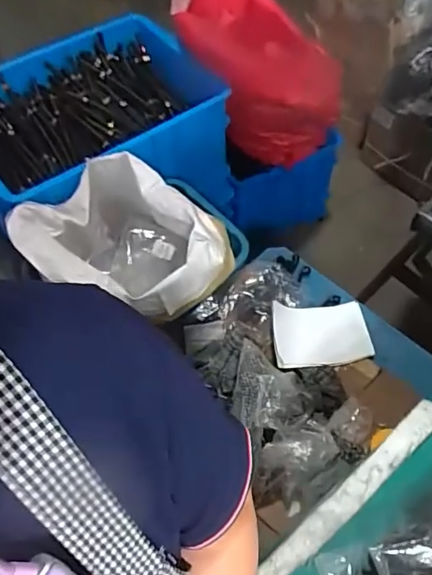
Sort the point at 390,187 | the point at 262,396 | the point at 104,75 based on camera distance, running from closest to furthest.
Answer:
the point at 262,396 → the point at 104,75 → the point at 390,187

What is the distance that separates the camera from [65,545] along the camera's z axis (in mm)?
208

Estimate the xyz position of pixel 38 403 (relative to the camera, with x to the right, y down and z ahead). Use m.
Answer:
(-0.073, 0.049, 0.199)

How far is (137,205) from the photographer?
987 mm

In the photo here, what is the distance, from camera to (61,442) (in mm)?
204

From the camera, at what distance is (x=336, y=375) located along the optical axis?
894 mm

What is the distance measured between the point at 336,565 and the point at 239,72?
3.680 feet

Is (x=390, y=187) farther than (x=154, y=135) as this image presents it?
Yes

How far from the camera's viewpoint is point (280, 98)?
1.272m

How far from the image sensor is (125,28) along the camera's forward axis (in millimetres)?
1355

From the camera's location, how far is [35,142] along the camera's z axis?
1.174 meters

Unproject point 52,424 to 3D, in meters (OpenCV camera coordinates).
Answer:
(-0.069, 0.059, 0.201)

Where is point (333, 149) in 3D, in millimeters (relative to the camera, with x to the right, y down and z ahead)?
(355, -397, 1459)

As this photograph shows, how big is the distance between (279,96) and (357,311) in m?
0.612

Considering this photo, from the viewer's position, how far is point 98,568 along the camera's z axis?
0.715 ft

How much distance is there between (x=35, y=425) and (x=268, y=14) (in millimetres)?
1492

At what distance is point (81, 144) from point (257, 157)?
0.566 meters

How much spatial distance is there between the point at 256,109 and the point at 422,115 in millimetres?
594

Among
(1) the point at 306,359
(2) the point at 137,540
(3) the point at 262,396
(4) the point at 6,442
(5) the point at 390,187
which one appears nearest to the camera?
(4) the point at 6,442

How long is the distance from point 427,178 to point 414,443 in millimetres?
1437

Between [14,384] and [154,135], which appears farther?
[154,135]

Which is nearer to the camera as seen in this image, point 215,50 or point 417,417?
point 417,417

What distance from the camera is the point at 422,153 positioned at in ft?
5.397
